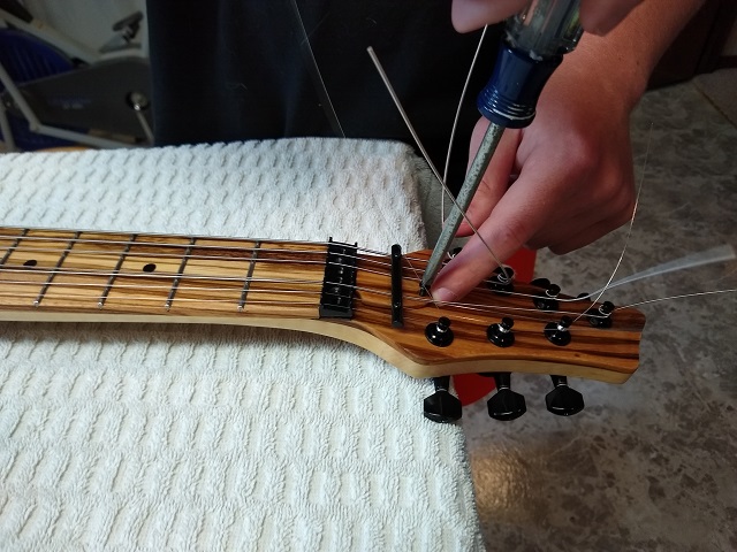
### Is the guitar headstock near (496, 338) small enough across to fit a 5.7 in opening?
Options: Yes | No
Yes

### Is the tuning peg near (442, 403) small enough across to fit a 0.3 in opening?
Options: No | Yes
No

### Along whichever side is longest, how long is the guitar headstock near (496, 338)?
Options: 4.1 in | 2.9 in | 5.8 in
5.8 in

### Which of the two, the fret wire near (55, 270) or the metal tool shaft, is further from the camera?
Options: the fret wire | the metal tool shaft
the fret wire

